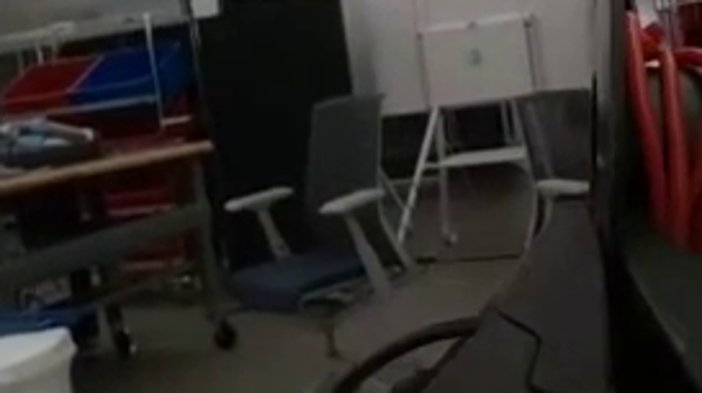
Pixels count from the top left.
Relative to the camera, is point (3, 204) farther off than point (376, 199)?
yes

Which is nearest the camera out of point (181, 217) and point (505, 91)?
point (181, 217)

What's the z-distance of point (52, 306) from the camera?
3.71m

Depth reading at point (497, 83)?
4.95m

